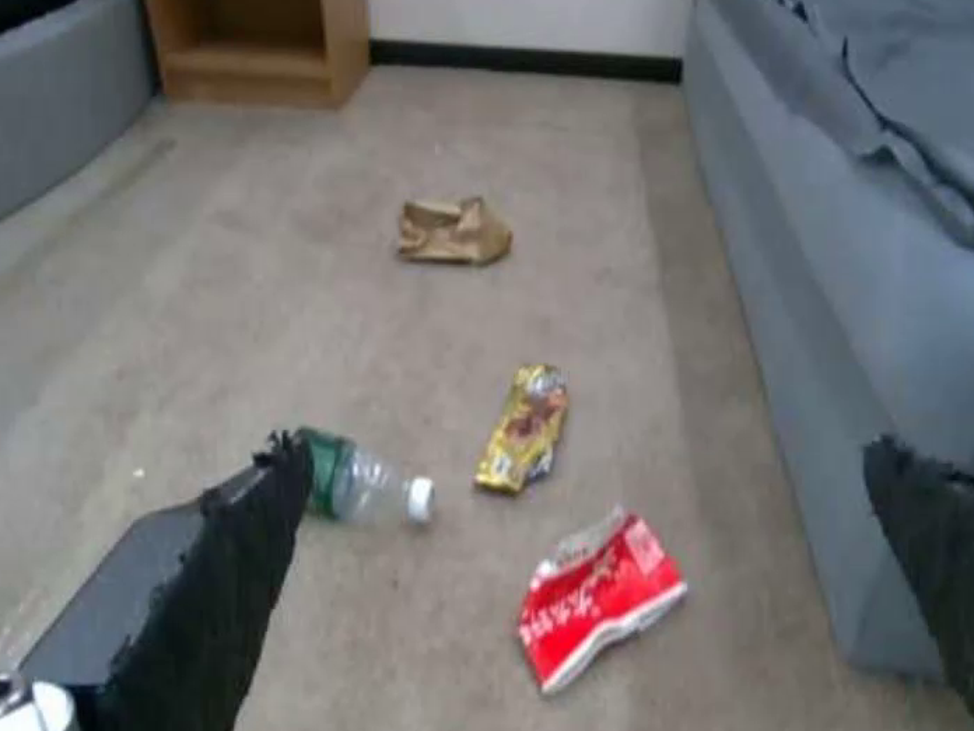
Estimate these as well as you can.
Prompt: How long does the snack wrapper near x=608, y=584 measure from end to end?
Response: About 15.5 cm.

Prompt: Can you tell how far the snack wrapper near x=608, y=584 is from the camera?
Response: About 63.6 cm.

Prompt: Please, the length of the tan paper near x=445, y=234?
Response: About 17.7 cm.

